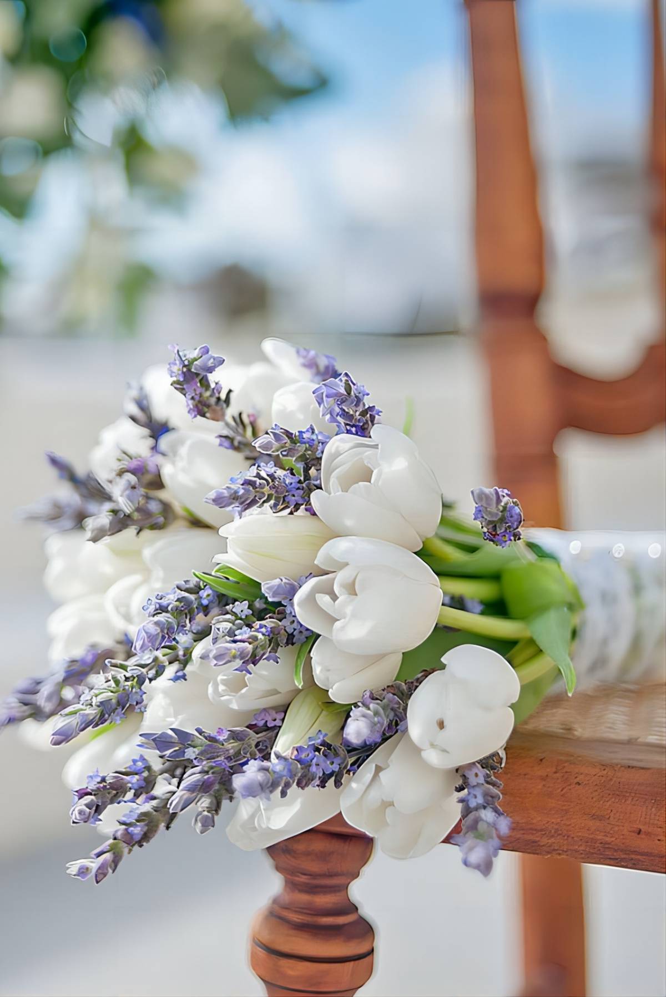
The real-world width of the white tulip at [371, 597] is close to 45 mm.
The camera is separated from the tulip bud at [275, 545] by 551 mm.
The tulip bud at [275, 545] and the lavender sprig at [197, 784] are 99 mm apart.
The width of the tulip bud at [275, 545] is 26 mm.
